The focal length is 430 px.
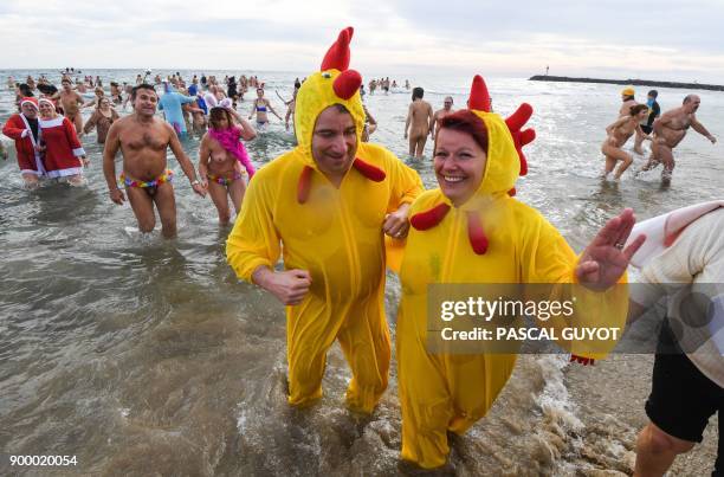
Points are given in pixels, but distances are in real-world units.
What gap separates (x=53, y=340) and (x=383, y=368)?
10.4 feet

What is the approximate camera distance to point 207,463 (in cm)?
266

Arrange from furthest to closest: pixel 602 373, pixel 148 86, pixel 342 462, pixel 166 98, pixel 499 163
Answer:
pixel 166 98 → pixel 148 86 → pixel 602 373 → pixel 342 462 → pixel 499 163

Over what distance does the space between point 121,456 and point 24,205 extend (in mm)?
6884

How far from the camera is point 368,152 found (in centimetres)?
235

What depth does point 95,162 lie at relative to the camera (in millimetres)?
11125

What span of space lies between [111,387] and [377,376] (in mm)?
2138

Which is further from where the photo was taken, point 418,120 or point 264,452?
point 418,120

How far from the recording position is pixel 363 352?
8.30 ft

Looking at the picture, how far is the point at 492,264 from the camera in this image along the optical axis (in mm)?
1808

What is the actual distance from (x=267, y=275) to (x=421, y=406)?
1.00 metres

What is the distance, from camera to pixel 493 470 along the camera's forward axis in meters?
2.59

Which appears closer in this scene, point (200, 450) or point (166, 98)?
point (200, 450)

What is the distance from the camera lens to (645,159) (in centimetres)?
1266

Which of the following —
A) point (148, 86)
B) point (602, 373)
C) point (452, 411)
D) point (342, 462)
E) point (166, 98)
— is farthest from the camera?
point (166, 98)

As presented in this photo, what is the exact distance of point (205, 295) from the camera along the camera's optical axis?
4680 mm

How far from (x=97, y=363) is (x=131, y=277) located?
170 cm

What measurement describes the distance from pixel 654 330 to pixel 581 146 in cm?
1299

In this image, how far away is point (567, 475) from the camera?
2.57 meters

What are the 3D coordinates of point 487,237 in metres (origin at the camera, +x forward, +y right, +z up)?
(1.79, 0.53, 0.00)

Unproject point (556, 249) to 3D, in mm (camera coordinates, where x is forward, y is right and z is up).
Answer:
(1702, 774, -42)

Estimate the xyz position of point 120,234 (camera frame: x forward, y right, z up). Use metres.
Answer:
(6.35, -3.59, 0.05)

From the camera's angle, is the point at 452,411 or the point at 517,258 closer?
the point at 517,258
